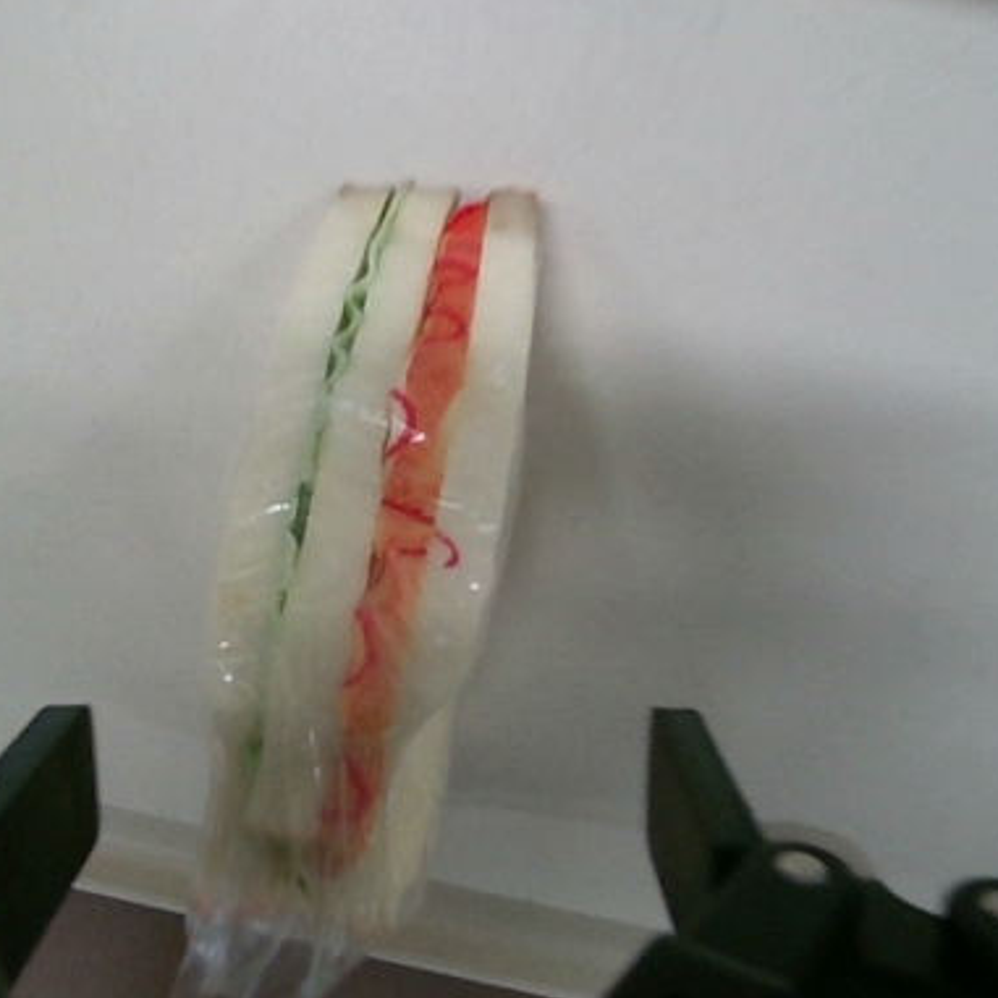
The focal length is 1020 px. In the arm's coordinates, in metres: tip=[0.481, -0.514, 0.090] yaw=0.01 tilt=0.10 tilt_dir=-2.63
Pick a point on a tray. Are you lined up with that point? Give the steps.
Tray: pixel (865, 286)
Spot straight below the gripper: (390, 692)
Offset right in the image ≈ 0.099 m
Offset up in the image ≈ 0.062 m
Image right, in the arm's axes = (cos(yaw), sin(yaw)) = (cos(0.01), sin(0.01)) = (1.000, 0.010)
Image up, in the arm's axes = (-sin(yaw), cos(yaw)) = (-0.010, 1.000)
Move = offset right × image right + offset up × image up = 0.099 × (1.000, 0.010) + 0.062 × (-0.010, 1.000) = (0.098, 0.063) m
Target = tip + move = (0.481, -0.514) + (0.098, 0.063) = (0.579, -0.451) m
Distance to move = √(0.098² + 0.063²) = 0.117 m
Lined up (within 0.02 m)? 0.117 ≥ 0.02, so no
